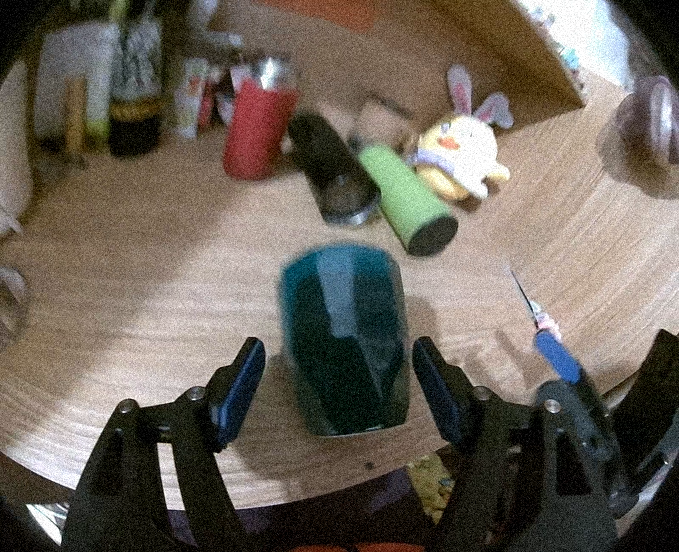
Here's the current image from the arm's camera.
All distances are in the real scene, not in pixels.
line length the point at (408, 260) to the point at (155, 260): 243 millimetres.
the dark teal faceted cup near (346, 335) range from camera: 104 millimetres.
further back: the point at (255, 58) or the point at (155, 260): The point at (255, 58).
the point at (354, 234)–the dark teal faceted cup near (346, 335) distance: 177 millimetres.
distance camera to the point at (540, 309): 346 millimetres.
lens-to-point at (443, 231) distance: 263 millimetres.
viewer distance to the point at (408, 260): 279 millimetres.
